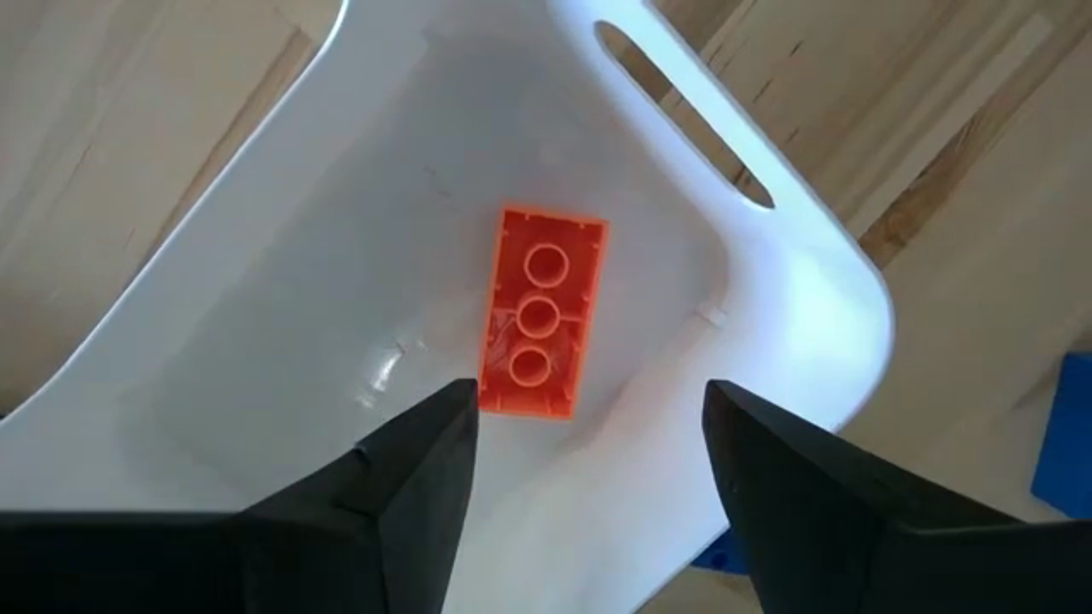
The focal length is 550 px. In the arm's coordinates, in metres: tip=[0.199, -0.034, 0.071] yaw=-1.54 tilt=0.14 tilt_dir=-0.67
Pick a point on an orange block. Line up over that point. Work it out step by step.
Orange block: at (551, 244)
Spot straight below the gripper: (566, 329)
Error right in the picture ≈ -0.004 m
Error up in the picture ≈ 0.025 m
Picture right, in the arm's axes = (cos(yaw), sin(yaw)) = (cos(-1.54), sin(-1.54)) = (0.031, -1.000)
Picture up, in the arm's axes = (-sin(yaw), cos(yaw)) = (1.000, 0.031)
Move = error right × picture right + error up × picture up = -0.004 × (0.031, -1.000) + 0.025 × (1.000, 0.031) = (0.025, 0.005) m
Goal = tip + move = (0.199, -0.034) + (0.025, 0.005) = (0.224, -0.029) m
Length of the move = √(0.025² + 0.005²) = 0.025 m
Lined up already (within 0.02 m)? 0.025 ≥ 0.02, so no
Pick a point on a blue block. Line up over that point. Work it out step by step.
Blue block: at (1063, 471)
Spot straight below the gripper: (566, 329)
Error right in the picture ≈ 0.202 m
Error up in the picture ≈ -0.069 m
Picture right, in the arm's axes = (cos(yaw), sin(yaw)) = (cos(-1.54), sin(-1.54)) = (0.031, -1.000)
Picture up, in the arm's axes = (-sin(yaw), cos(yaw)) = (1.000, 0.031)
Move = error right × picture right + error up × picture up = 0.202 × (0.031, -1.000) + (-0.069) × (1.000, 0.031) = (-0.063, -0.204) m
Goal = tip + move = (0.199, -0.034) + (-0.063, -0.204) = (0.136, -0.238) m
Length of the move = √((-0.063)² + (-0.204)²) = 0.214 m
Lined up already (within 0.02 m)? 0.214 ≥ 0.02, so no
